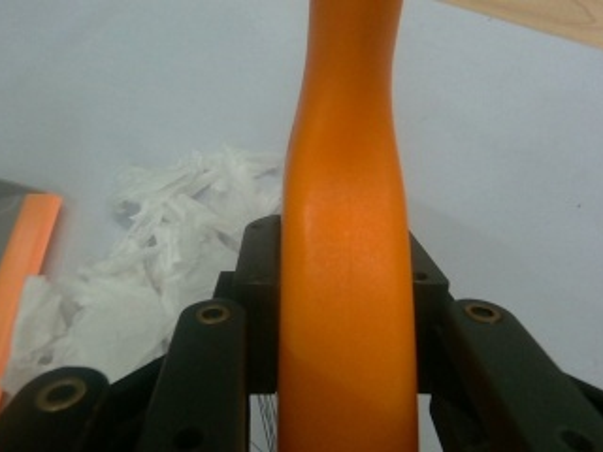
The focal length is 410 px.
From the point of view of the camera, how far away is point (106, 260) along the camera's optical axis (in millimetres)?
161

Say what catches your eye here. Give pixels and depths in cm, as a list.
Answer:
- handle (345, 234): 7.6 cm

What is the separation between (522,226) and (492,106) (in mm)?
72

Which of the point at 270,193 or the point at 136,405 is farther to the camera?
the point at 270,193

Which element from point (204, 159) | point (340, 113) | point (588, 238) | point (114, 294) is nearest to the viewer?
point (340, 113)

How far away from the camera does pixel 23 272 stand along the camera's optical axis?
18.3 cm

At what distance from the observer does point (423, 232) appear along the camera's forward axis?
18.4cm

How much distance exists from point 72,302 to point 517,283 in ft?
0.573

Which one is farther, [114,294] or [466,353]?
[114,294]

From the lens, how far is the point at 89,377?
60 millimetres

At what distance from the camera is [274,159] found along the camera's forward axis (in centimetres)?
21.0

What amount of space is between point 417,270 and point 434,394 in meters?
0.024

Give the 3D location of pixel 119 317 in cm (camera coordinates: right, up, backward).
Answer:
(-6.7, -3.3, -14.7)

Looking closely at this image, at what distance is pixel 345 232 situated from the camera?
0.251ft

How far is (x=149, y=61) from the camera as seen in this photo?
266 mm

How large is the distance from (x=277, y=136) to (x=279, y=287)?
0.155 metres

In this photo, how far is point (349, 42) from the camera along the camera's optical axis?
0.084m

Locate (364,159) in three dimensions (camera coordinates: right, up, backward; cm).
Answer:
(1.2, 1.3, -8.2)
